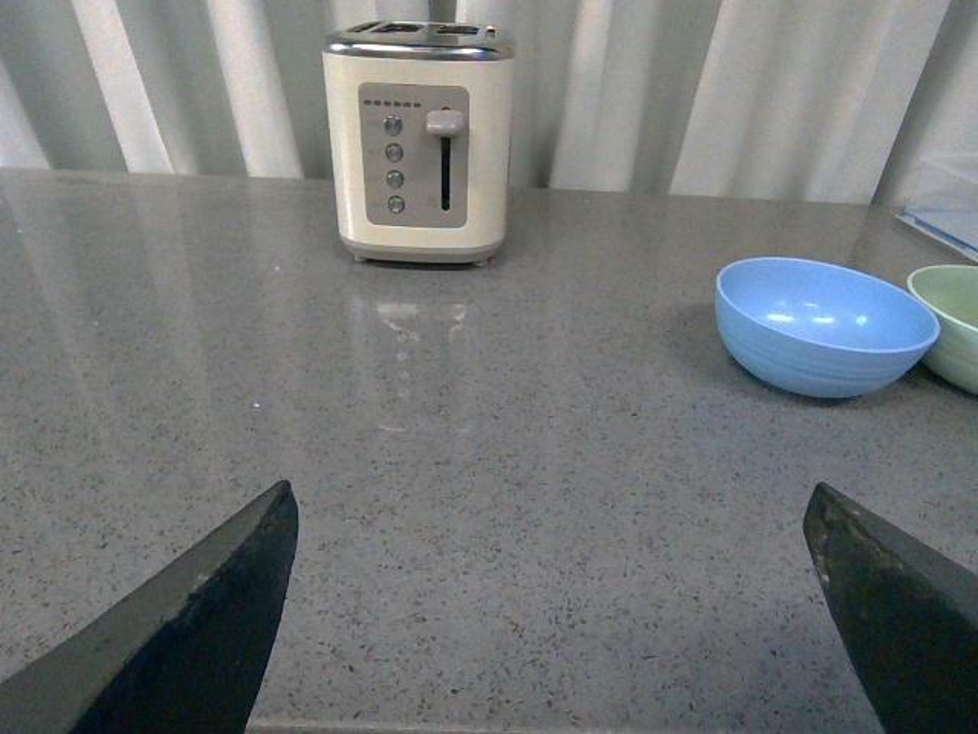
How far is the blue bowl near column 825, row 323 displaced sideways from the gripper fingers? I need it in centimetres.

Right by 24 cm

tcp to the blue bowl near column 825, row 323 along the approach axis, how far
I need it in centimetres.

32 cm

